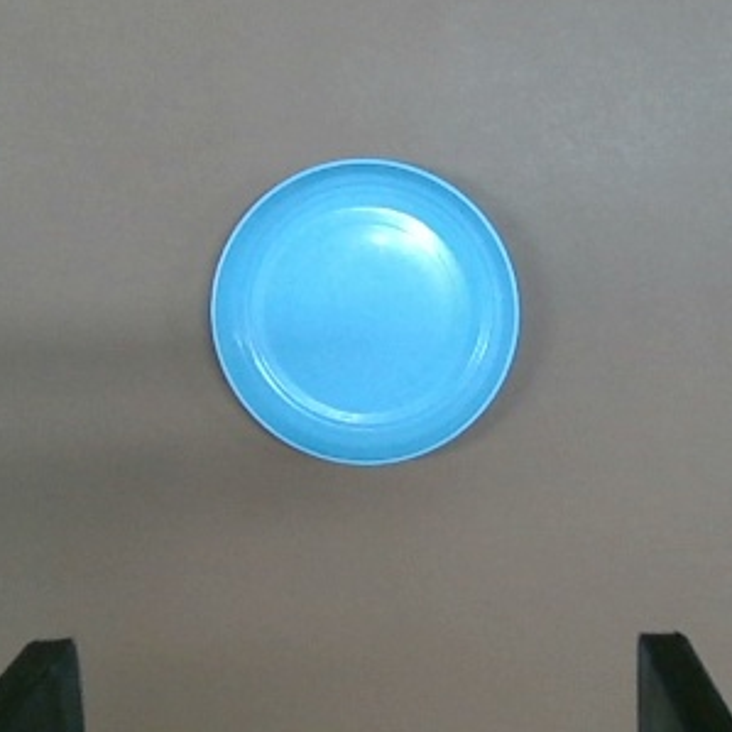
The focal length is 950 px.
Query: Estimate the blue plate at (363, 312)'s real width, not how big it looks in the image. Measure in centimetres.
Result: I'd estimate 19.8 centimetres.
